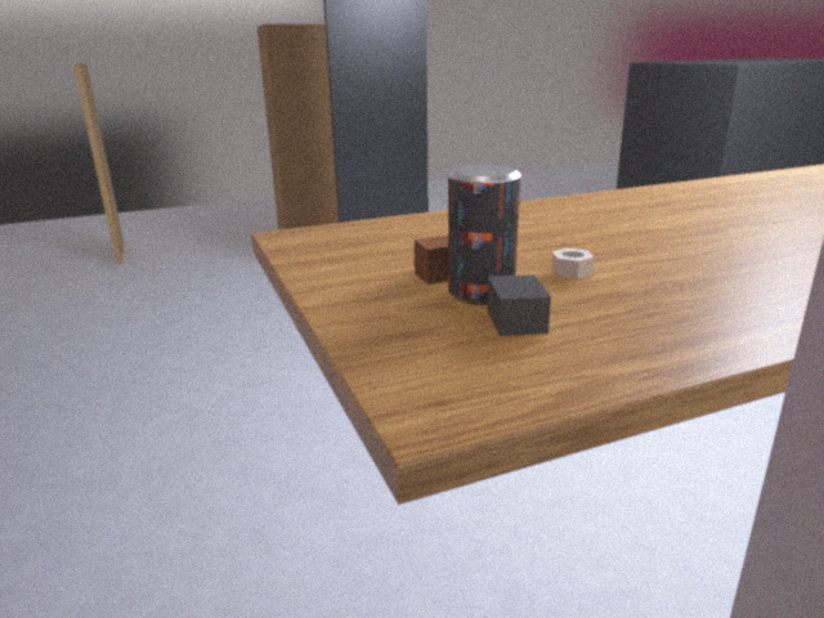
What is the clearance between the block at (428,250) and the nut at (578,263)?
4.0 inches
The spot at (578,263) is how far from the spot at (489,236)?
5.3 inches
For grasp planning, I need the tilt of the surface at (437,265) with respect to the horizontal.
90°
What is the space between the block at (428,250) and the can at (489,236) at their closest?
0.5 inches
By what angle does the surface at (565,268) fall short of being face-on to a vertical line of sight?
90°
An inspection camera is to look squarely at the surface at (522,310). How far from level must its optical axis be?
0°
